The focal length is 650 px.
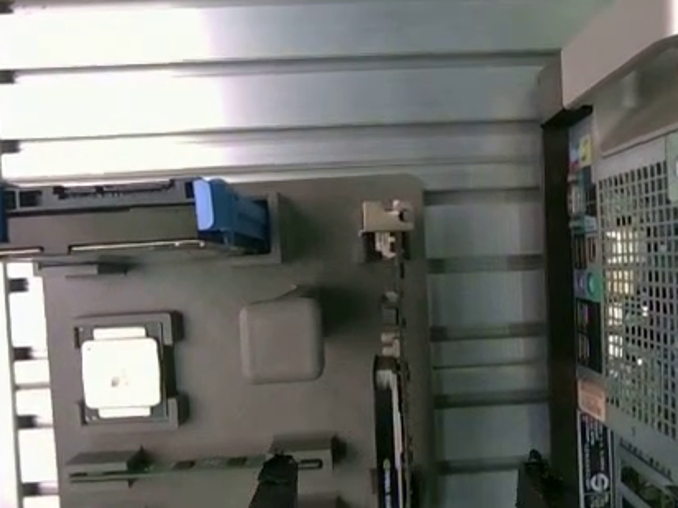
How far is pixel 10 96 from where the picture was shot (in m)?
0.387

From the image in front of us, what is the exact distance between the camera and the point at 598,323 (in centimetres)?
32.3

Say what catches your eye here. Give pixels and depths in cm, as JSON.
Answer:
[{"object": "gpu", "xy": [394, 446], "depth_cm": 29.7}]

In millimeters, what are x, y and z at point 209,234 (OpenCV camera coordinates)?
(-45, -7, 233)

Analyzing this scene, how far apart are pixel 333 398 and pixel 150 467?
0.352 feet

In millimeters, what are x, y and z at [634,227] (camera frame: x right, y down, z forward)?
(130, -12, 278)

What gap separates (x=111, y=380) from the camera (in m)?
0.360

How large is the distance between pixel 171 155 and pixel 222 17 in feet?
0.279

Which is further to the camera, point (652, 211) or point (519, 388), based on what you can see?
point (519, 388)

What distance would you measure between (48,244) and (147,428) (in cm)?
17.0

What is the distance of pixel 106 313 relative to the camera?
1.227ft

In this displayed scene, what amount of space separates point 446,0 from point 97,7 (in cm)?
20.1

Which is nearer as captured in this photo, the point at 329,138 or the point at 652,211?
the point at 652,211

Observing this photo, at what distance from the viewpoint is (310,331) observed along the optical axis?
23.3cm

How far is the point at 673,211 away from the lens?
0.242m

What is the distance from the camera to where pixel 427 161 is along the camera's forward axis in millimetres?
378

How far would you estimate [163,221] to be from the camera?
0.225 meters
